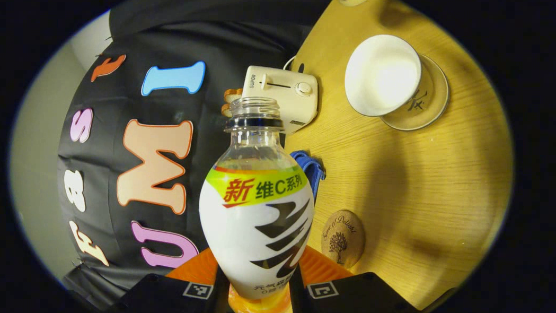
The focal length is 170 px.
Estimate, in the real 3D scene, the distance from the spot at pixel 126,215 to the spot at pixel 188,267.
31.0 inches
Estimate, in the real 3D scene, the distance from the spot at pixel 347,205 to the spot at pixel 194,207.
23.5 inches
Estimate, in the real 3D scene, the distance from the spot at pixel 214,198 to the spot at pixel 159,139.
26.6 inches
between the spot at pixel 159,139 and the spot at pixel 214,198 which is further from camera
The spot at pixel 159,139
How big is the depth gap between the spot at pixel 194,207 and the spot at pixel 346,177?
13.6 inches
